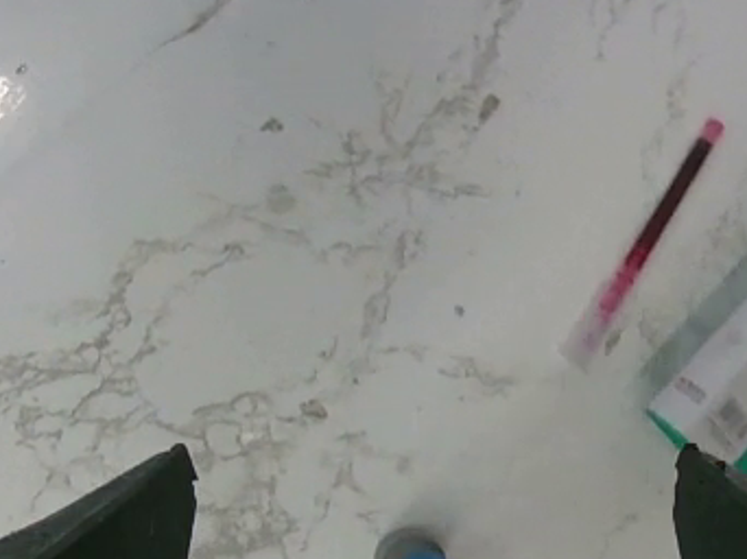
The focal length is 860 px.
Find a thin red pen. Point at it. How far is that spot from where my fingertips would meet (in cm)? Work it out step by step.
Where the fingertips would meet: at (430, 476), depth ≈ 14.9 cm
Thin red pen: at (588, 335), depth ≈ 42.2 cm
Ahead = object depth - fingertip depth = 42.2 - 14.9 = 27.3 cm
Right of the fingertips ≈ 7.4 cm
Down from the fingertips ≈ -3.2 cm
Straight-line distance = √(ahead² + right² + down²) = √(27.3² + 7.4² + (-3.2)²) = 28.5 cm
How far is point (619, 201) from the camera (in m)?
0.421
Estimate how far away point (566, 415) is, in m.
0.424
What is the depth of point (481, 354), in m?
0.409
